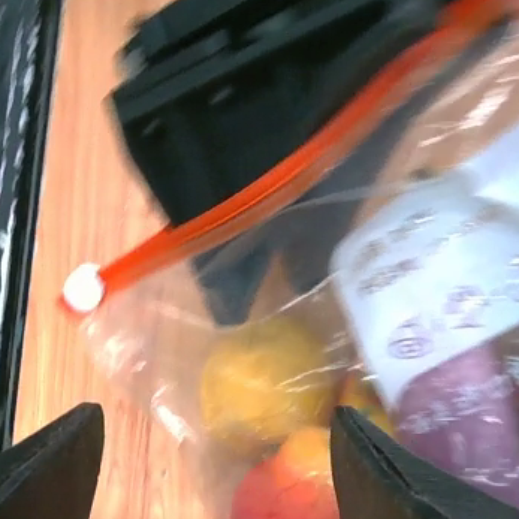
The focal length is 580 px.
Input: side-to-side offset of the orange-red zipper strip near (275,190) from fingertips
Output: 1.7cm to the right
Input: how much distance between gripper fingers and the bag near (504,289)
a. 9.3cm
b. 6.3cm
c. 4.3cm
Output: a
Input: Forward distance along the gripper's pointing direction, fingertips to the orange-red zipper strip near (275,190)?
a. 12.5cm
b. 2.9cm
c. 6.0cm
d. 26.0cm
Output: c
